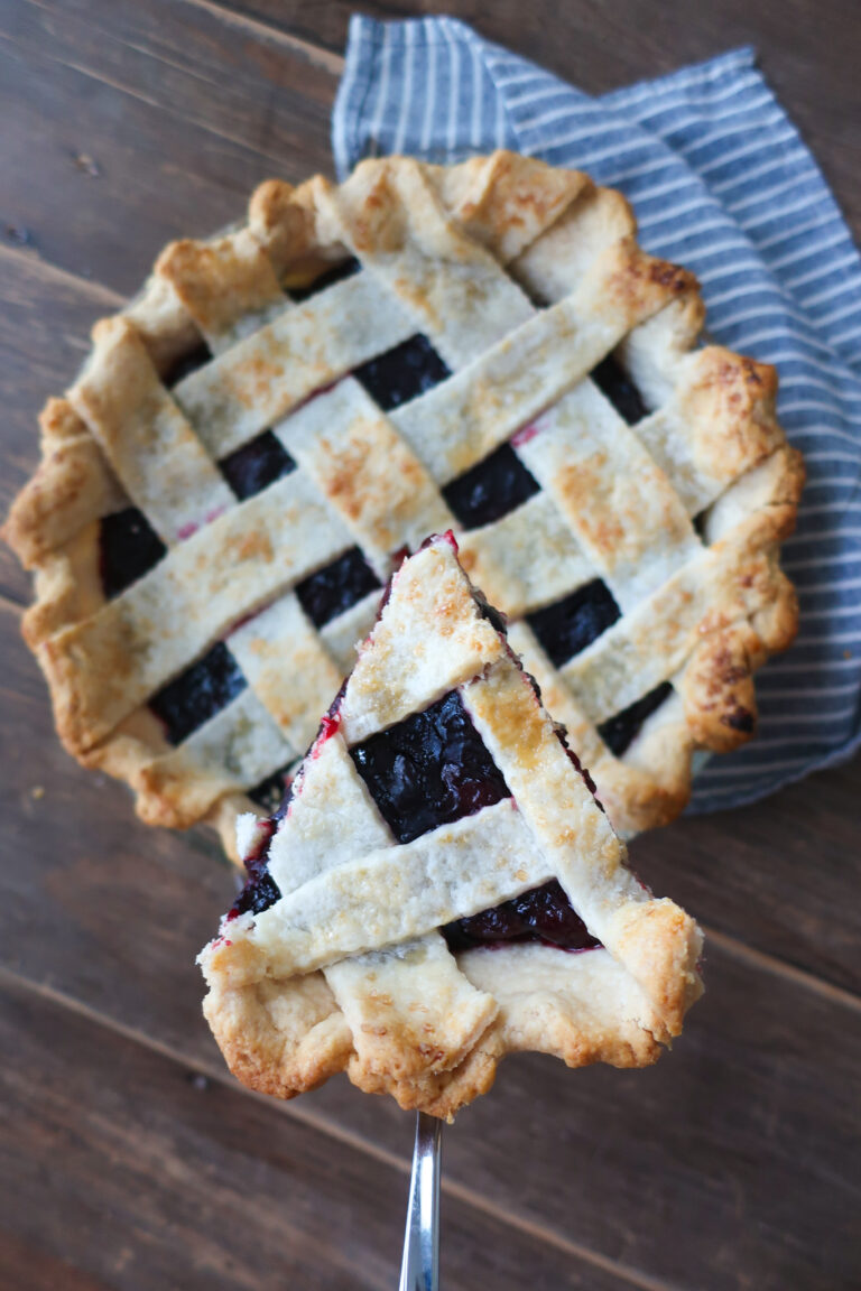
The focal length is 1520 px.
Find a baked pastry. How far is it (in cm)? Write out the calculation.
Location: (437, 883)
Edges: (433, 1111), (448, 537)
Span in the image = sqrt((448 - 433)**2 + (1111 - 537)**2) = 574 px
Physical span ~ 13.0 cm
Depth = focal length * physical span / span in the image = 1520 * 13.0 / 574 = 34.4 cm
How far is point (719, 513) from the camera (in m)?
0.418
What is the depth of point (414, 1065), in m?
0.332
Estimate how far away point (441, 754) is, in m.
0.353
